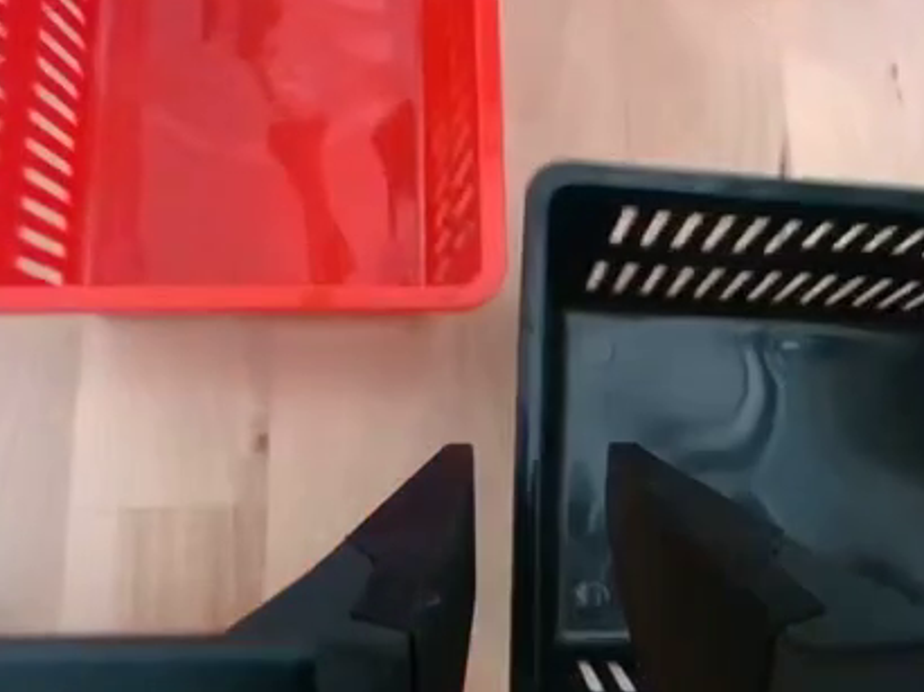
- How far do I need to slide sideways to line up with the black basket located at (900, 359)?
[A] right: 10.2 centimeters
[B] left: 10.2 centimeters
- A
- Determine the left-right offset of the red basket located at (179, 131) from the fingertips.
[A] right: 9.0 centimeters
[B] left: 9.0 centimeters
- B
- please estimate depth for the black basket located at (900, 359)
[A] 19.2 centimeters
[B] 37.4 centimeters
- A
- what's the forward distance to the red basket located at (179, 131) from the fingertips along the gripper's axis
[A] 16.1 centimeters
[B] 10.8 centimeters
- B
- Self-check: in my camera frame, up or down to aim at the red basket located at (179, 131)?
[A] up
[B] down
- A
